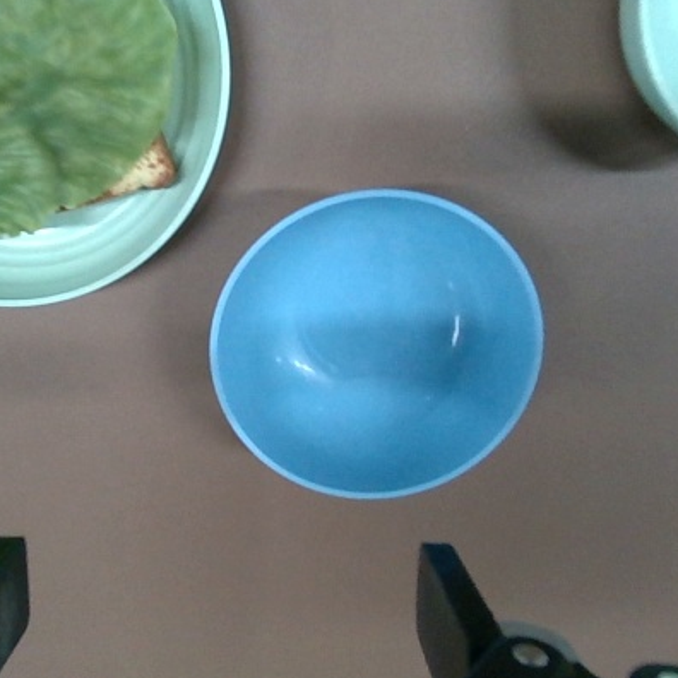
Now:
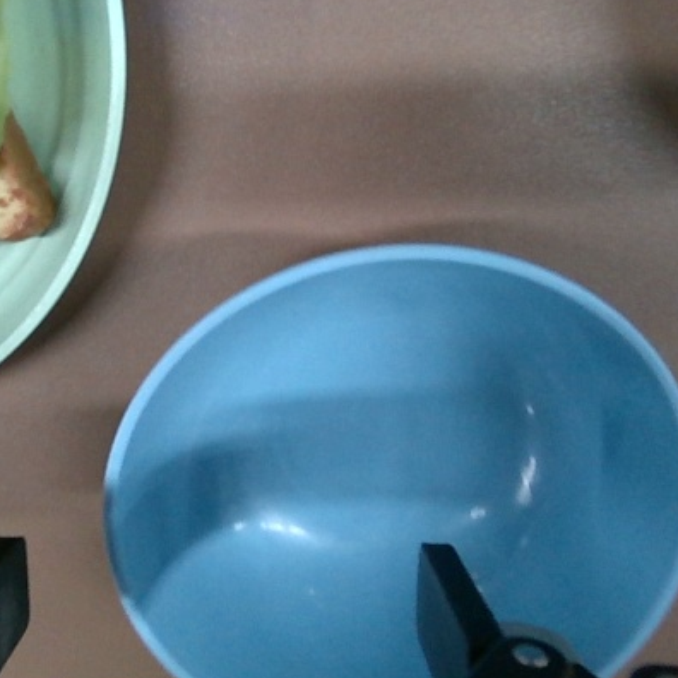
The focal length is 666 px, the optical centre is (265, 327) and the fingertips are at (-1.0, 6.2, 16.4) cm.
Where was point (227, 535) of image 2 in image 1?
[274, 370]
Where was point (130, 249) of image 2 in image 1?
[217, 199]
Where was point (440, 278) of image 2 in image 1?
[409, 212]
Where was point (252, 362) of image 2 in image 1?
[292, 266]
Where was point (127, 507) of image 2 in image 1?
[222, 345]
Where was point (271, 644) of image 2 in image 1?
[297, 435]
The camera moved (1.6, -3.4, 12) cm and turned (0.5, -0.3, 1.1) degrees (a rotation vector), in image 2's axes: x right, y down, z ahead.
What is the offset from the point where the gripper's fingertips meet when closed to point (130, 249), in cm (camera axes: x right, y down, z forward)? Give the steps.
Match in image 1: (217, 199)
Lens distortion: small
Without the rotation = (217, 199) rotated by (-0.5, 0.3, -1.1) degrees = (218, 206)
Shift in x = 218 - 130 = 88 px
Pixels from centre = 218 - 265 = -47 px
Depth = (focal length * move right - pixels from centre * move ahead) / shift = (666 * 1.6 - (-47) * 12) / 88 = (1065.6 - (-564)) / 88 = 1629.6 / 88 = 18.5 cm
Right of the camera = (x - centre x) * depth / focal length = (130 - 265) * 18.5 / 666 = -3.8 cm
Down from the camera = (y - centre y) * depth / focal length = (249 - 327) * 18.5 / 666 = -2.2 cm
Offset = (right, down, depth) - fingertips = (-3.8, -2.2, 18.5) - (-1.0, 6.2, 16.4) = (-2.8, -8.4, 2.1) cm
Is that point where the fingertips would close? no
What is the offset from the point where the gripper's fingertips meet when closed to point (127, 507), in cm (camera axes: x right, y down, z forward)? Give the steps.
Match in image 1: (222, 345)
Lens distortion: small
Without the rotation = (222, 345) rotated by (-0.5, 0.3, -1.1) degrees = (226, 352)
Shift in y = 352 - 507 = -155 px
Pixels from centre = 352 - 327 = 25 px
Depth = (focal length * move down - pixels from centre * move ahead) / shift = (666 * (-3.4) - 25 * 12) / (-155) = (-2264.4 - 300) / (-155) = -2564.4 / (-155) = 16.5 cm
Right of the camera = (x - centre x) * depth / focal length = (127 - 265) * 16.5 / 666 = -3.4 cm
Down from the camera = (y - centre y) * depth / focal length = (507 - 327) * 16.5 / 666 = 4.5 cm
Offset = (right, down, depth) - fingertips = (-3.4, 4.5, 16.5) - (-1.0, 6.2, 16.4) = (-2.4, -1.7, 0.1) cm
Is that point where the fingertips would close? maybe
